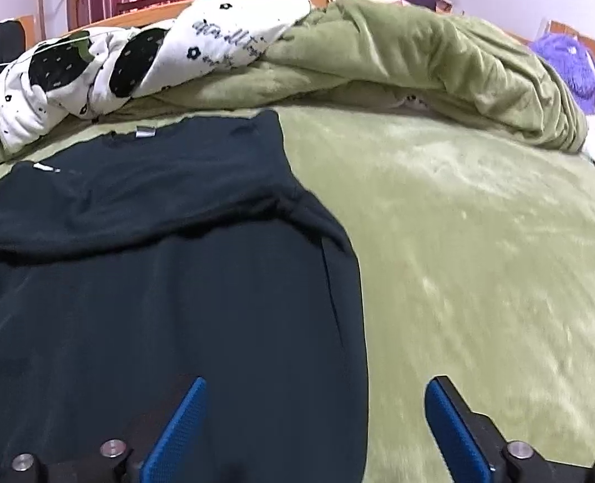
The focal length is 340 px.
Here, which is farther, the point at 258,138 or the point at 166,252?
the point at 258,138

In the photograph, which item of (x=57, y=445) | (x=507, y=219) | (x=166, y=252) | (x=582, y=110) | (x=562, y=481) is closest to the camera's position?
(x=562, y=481)

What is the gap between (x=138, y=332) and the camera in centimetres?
21.9

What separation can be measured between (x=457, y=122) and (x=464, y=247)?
466 mm

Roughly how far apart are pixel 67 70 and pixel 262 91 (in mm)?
426

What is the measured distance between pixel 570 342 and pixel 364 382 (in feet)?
0.644

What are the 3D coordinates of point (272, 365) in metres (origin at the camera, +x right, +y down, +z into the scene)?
(-0.017, 0.078, 0.206)

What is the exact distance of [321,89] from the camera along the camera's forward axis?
2.139 ft

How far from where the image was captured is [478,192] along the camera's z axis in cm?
40.9

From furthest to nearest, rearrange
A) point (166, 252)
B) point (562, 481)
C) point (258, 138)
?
point (258, 138), point (166, 252), point (562, 481)

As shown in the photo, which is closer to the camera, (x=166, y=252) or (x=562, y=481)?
(x=562, y=481)

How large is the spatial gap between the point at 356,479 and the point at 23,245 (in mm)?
402

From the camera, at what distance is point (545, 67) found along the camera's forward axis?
60.9 cm

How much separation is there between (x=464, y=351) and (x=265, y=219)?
0.213 meters

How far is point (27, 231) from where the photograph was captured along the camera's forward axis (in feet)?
1.079

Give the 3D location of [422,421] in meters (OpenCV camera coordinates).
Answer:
(0.078, 0.111, 0.181)

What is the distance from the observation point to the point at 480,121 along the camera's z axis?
636 millimetres

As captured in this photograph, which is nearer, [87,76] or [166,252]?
[166,252]

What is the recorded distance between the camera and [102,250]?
0.302 metres

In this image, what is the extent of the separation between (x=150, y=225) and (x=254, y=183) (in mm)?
111

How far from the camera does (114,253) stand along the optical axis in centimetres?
29.8

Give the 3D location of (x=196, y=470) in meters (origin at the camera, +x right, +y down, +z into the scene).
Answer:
(-0.057, 0.120, 0.147)

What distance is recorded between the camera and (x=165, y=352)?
0.205 m
